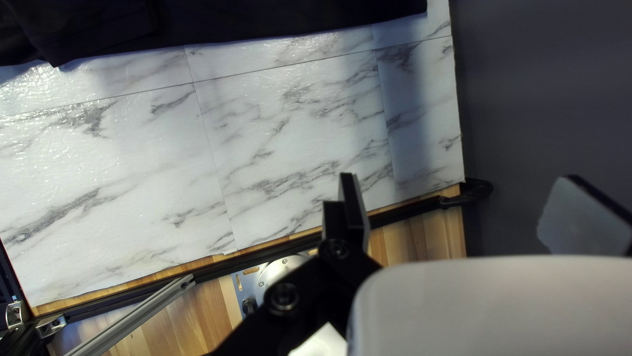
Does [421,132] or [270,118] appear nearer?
[270,118]

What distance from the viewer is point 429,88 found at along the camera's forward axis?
0.629 metres

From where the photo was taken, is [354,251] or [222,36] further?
[222,36]

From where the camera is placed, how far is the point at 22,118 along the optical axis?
18.31 inches

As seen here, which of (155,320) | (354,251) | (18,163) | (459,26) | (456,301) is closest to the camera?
(456,301)

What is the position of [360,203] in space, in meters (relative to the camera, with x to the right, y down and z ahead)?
(0.019, 0.008, 0.123)

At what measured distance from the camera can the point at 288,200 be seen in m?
0.591

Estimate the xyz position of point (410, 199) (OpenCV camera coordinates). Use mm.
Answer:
(199, 37, 659)

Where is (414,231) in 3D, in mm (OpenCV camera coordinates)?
(213, 101, 682)

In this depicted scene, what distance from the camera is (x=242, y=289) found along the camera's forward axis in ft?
1.947

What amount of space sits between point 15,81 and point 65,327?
0.362 m

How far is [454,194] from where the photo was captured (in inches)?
27.02

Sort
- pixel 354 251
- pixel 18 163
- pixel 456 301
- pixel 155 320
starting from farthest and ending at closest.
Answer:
1. pixel 155 320
2. pixel 18 163
3. pixel 354 251
4. pixel 456 301

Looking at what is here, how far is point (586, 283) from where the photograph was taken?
7.3cm

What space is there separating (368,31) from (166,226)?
1.499ft

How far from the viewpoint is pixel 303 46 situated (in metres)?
0.554

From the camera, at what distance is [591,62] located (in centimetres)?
46.9

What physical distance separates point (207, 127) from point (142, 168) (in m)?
0.114

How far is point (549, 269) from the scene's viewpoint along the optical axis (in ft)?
0.253

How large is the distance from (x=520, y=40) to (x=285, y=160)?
0.417 meters

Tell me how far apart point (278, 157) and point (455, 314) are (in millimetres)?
515

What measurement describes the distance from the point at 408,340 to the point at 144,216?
21.10 inches

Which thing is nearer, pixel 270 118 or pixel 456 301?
pixel 456 301
